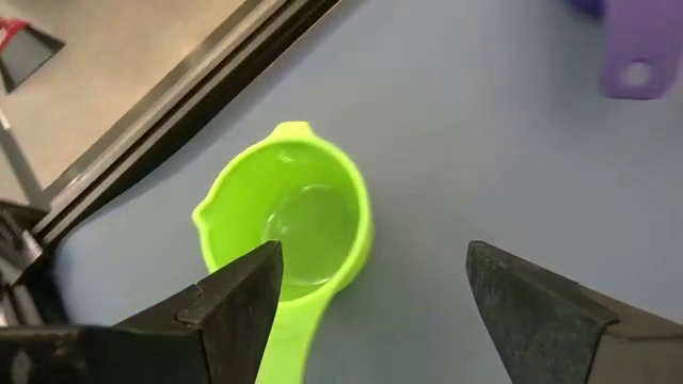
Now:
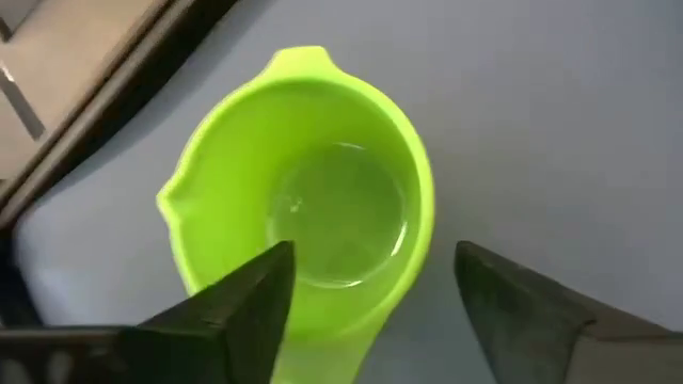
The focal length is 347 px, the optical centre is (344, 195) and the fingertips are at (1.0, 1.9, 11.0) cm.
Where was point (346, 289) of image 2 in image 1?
[313, 286]
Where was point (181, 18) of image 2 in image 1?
[200, 104]
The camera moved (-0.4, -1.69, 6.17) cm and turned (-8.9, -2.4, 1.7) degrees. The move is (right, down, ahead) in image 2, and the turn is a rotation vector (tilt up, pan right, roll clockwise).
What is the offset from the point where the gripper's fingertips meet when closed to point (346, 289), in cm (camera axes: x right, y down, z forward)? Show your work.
Same point in image 1: (313, 286)
Lens distortion: small
Corrected for the turn = (313, 286) rotated by (8.9, 2.4, -1.7) degrees = (330, 231)
Shift in y = 231 − 289 = -58 px
Pixels from centre = 231 − 195 = 36 px
Depth = (focal length × move down − pixels from centre × move ahead) / shift = (347 × (-1.69) − 36 × 6.17) / (-58) = (-586.43 − 222.12) / (-58) = -808.55 / (-58) = 13.9 cm
Right of the camera = (x − centre x) × depth / focal length = (346 − 344) × 13.9 / 347 = 0.1 cm
Down from the camera = (y − centre y) × depth / focal length = (289 − 195) × 13.9 / 347 = 3.8 cm
From the fingertips = (right, down, depth) − fingertips = (0.1, 3.8, 13.9) − (1.0, 1.9, 11.0) = (-0.9, 1.9, 2.9) cm
Between the fingers? no
